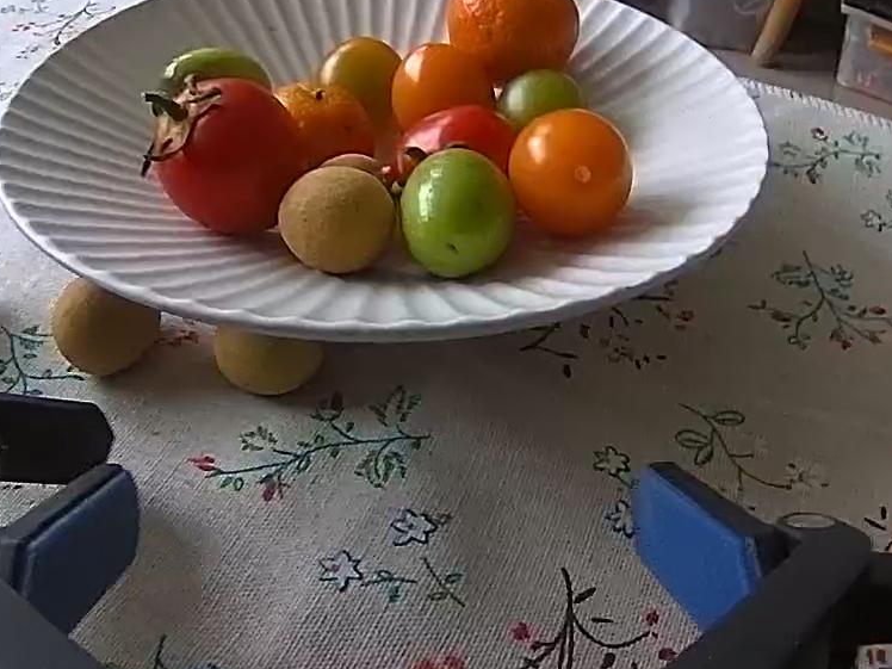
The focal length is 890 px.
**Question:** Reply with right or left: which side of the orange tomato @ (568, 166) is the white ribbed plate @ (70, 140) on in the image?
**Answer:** left

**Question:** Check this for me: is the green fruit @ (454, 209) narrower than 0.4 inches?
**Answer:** no

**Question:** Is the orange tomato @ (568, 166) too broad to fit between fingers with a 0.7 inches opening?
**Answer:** yes

